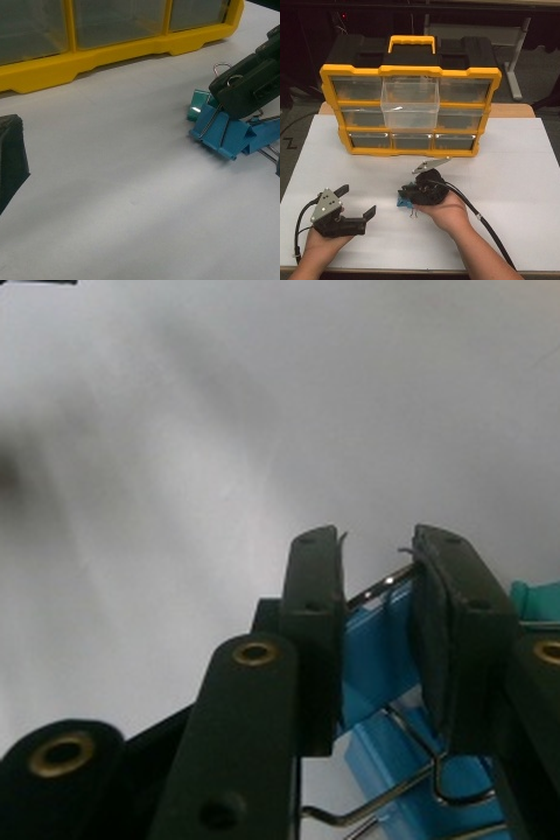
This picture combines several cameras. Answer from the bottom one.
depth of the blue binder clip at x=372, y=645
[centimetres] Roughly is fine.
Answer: The blue binder clip at x=372, y=645 sits about 10 centimetres away.
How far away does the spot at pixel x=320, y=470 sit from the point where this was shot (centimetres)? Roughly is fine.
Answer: It's 18 centimetres away.
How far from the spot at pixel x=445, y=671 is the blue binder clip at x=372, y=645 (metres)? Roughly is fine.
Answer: My estimate is 0.02 metres.
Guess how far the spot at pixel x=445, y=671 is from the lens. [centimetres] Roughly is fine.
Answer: Approximately 8 centimetres.
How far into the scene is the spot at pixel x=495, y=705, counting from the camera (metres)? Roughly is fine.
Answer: Approximately 0.07 metres.
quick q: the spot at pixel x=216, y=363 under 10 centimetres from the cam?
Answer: No.
